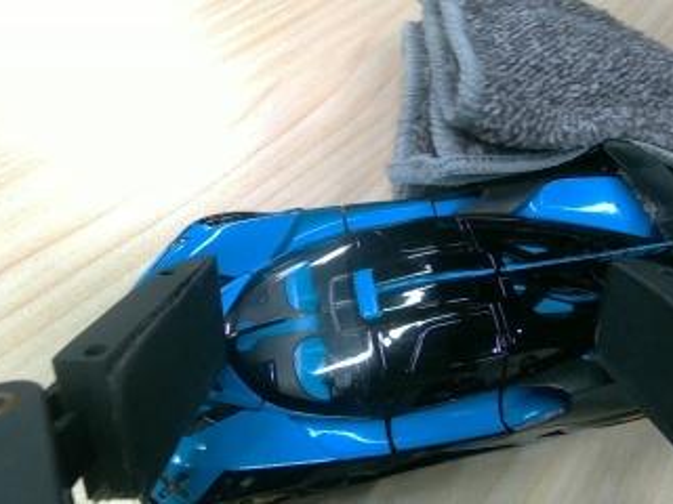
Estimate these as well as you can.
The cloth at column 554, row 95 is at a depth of 12.4 centimeters.
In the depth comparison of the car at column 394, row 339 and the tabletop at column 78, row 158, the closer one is the car.
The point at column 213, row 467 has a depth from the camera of 8.7 centimeters.
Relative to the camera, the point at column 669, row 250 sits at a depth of 10.5 centimeters.
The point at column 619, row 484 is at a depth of 10.4 centimeters.
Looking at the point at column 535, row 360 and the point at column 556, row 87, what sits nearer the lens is the point at column 535, row 360.
